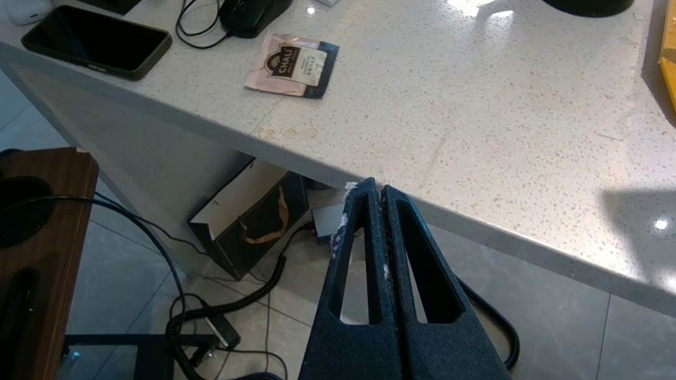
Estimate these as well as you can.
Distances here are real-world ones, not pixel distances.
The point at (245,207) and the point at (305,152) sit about 68.1 cm from each other.
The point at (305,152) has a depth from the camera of 43.1 cm.
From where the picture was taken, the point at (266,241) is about 121.9 cm away.
